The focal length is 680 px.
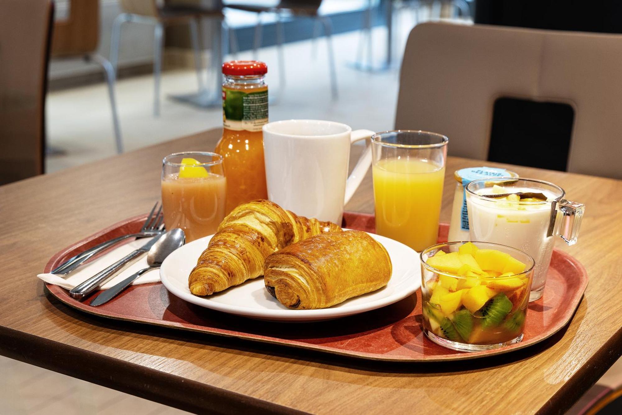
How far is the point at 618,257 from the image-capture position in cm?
71

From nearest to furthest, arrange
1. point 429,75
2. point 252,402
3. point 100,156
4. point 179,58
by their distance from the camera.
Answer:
1. point 252,402
2. point 429,75
3. point 100,156
4. point 179,58

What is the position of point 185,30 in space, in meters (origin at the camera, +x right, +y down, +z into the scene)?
(-0.98, -1.38, 5.30)

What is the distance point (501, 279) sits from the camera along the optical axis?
472 millimetres

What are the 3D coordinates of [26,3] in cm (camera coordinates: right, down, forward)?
(-58, -42, 139)

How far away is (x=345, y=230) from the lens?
61cm

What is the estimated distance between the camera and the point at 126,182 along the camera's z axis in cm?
96

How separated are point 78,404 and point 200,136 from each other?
497 mm

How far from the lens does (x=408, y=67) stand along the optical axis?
4.34 feet

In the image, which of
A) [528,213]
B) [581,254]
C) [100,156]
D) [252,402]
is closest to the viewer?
[252,402]

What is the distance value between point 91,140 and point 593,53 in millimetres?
2873

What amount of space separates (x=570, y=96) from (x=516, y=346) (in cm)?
82

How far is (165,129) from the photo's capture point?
3770mm

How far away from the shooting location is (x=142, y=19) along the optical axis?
4.05m

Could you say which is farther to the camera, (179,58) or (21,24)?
(179,58)

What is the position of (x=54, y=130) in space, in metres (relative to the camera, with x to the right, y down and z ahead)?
(-1.40, -0.42, 3.72)

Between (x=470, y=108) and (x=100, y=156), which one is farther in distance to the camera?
(x=100, y=156)

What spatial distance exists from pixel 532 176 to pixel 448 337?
0.58 metres

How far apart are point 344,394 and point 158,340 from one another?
0.16 meters

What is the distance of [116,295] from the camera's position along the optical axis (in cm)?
59

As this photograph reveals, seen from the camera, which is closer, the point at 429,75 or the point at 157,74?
the point at 429,75

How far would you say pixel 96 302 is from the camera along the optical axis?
0.57 metres

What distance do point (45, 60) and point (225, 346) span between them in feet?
3.58
